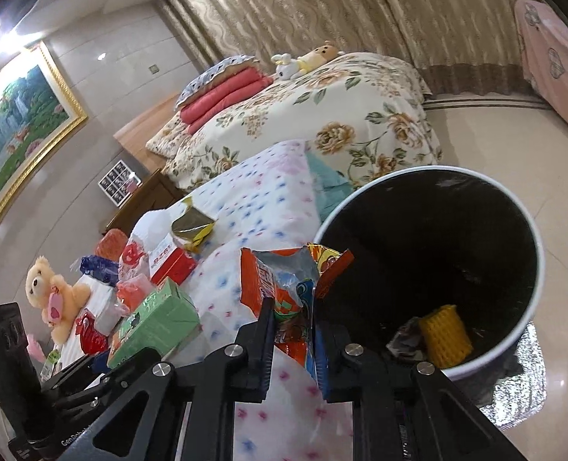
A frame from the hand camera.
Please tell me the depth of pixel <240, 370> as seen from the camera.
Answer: 6.9 centimeters
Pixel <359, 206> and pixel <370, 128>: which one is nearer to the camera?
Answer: Pixel <359, 206>
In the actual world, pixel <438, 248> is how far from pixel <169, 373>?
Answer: 30.2 centimeters
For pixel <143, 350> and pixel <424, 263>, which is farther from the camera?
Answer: Pixel <424, 263>
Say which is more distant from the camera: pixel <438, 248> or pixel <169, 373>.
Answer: Pixel <438, 248>
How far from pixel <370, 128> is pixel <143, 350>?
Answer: 80.0 centimeters
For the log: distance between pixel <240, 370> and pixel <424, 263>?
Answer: 27.8 centimeters
